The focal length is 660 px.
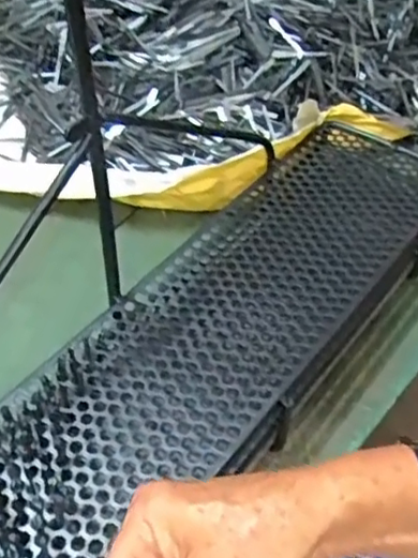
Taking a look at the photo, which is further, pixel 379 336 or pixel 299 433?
pixel 379 336

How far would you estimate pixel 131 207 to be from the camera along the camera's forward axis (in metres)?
0.679

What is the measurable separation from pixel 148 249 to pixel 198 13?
14.10 inches

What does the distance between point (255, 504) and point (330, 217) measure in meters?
0.328

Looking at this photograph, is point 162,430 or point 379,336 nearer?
point 162,430

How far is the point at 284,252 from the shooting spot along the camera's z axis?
21.59 inches

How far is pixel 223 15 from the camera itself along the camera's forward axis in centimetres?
83.8

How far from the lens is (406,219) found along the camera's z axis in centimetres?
56.7

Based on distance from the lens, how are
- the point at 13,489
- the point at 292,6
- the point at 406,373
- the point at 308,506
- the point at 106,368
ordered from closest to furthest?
the point at 308,506 < the point at 13,489 < the point at 106,368 < the point at 406,373 < the point at 292,6

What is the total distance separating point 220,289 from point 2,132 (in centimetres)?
36.7

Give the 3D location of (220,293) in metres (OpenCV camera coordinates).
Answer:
(0.008, 0.011, 0.513)

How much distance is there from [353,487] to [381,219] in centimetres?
31.1

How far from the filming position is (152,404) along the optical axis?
17.42 inches

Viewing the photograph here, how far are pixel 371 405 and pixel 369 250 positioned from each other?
0.123 meters

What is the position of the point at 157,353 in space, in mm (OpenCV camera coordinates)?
(-37, 53, 473)

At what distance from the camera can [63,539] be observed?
0.378 m

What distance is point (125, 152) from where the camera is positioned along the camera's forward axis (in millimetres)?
681

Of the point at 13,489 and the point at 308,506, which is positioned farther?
the point at 13,489

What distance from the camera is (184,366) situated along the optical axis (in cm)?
46.5

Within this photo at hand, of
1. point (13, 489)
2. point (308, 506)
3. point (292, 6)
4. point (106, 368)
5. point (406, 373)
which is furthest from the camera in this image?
point (292, 6)

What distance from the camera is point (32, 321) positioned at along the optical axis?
56.0 cm

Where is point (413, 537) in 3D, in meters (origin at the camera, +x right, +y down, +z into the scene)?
(0.094, 0.119, 0.321)

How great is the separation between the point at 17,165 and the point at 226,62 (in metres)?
0.286
